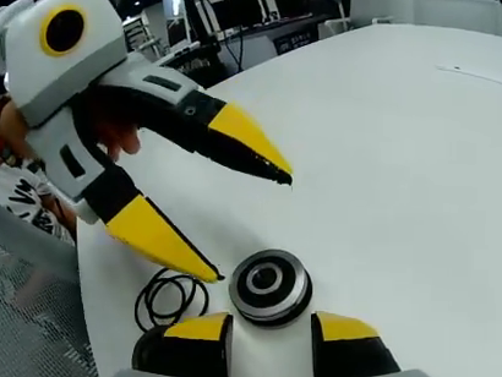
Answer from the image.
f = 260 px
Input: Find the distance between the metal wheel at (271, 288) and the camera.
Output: about 12.2 centimeters
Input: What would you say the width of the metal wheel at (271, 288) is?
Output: about 4.1 centimeters
